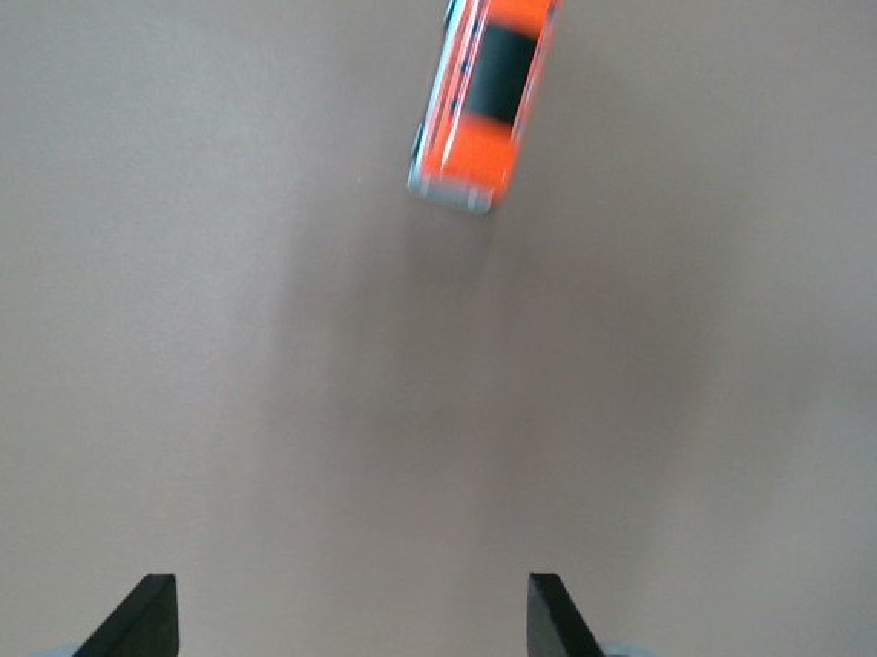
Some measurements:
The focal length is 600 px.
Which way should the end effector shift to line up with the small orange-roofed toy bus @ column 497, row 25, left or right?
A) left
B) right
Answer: B
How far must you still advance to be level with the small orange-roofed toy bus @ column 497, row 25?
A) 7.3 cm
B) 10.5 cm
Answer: A
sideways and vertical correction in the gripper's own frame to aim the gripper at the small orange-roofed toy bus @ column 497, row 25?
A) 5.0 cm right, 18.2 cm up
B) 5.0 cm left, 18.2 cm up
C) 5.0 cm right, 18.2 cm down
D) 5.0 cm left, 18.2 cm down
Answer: A
